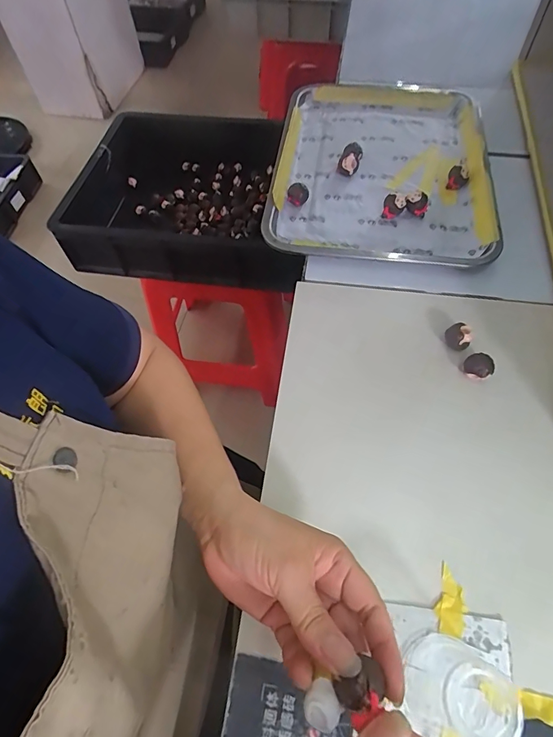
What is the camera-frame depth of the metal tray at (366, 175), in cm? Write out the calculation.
Edge pixels: (260, 226), (500, 227)
Actual span across the line of sight ≈ 31.3 cm
Span in pixels = √((500 - 260)² + (227 - 226)²) = 240 px
Focal length ≈ 420 px
Distance = focal length × actual span / span in pixels = 420 × 31.3 / 240 = 54.8 cm
